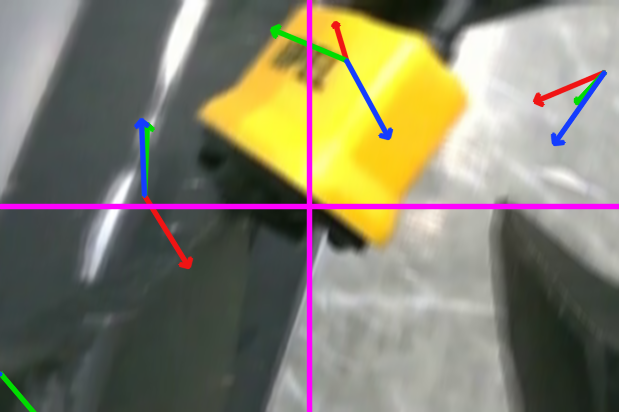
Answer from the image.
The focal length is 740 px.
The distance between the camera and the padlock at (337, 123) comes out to 12.4cm.
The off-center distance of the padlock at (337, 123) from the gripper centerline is 0.4cm to the left.
